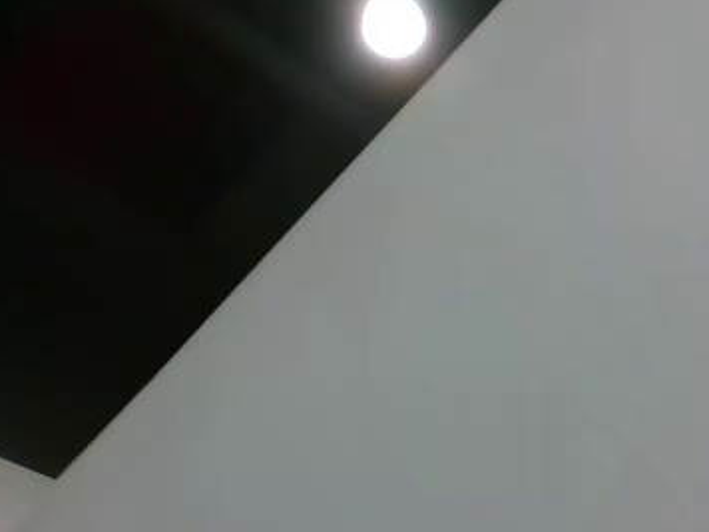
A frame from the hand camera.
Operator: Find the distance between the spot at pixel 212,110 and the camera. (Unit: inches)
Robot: 191.0
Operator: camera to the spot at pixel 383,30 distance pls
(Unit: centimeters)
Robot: 478.4
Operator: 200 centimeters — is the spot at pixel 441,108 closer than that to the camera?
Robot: Yes
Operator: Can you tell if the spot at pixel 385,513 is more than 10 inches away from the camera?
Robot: Yes
